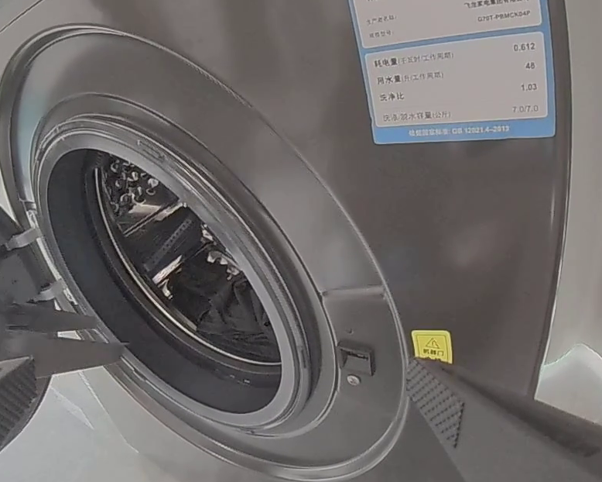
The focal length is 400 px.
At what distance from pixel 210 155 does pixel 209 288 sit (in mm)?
325

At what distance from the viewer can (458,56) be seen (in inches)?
4.94

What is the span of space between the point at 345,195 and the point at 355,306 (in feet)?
0.232

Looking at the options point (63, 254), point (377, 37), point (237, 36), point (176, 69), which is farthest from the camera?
point (63, 254)

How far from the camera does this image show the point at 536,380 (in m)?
0.189

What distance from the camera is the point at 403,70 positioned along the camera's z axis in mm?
136

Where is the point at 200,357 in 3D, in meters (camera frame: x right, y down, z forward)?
(-0.114, 0.140, 0.467)

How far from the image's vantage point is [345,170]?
0.172 metres

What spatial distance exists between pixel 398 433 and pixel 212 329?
288 millimetres

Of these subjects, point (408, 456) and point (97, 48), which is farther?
point (408, 456)

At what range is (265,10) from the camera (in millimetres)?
144

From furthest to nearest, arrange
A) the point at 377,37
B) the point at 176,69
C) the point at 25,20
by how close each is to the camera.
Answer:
the point at 25,20 > the point at 176,69 > the point at 377,37

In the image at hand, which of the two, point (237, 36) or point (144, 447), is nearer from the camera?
point (237, 36)

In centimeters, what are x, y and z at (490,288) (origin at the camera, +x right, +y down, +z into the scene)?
(8.1, 2.2, 17.0)

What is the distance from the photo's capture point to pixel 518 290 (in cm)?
16.5

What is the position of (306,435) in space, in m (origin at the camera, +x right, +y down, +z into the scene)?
(0.008, 0.162, 0.331)

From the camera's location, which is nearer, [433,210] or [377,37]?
[377,37]

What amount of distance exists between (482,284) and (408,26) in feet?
0.357

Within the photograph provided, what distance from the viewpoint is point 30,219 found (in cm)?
40.3

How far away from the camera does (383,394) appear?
0.820 feet

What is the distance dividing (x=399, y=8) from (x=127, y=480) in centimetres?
80.3

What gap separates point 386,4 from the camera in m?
0.125

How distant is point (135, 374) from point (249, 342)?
0.151m
